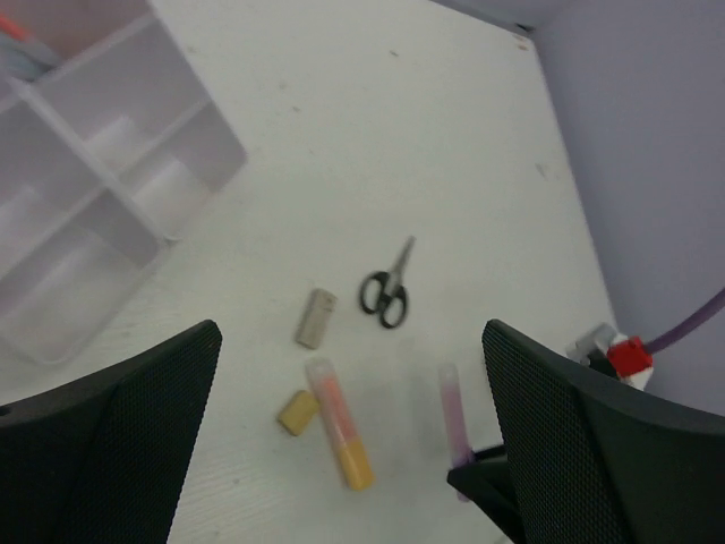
### After releasing the beige eraser at (303, 407), which way in the camera image should the wrist move to get to the purple highlighter at (461, 456), left or right?
[A] right
[B] left
[A] right

### Suppose someone rolled the orange highlighter at (348, 447) directly at the purple highlighter at (461, 456). Would it head toward the right or left of the photo?
[A] right
[B] left
[A] right

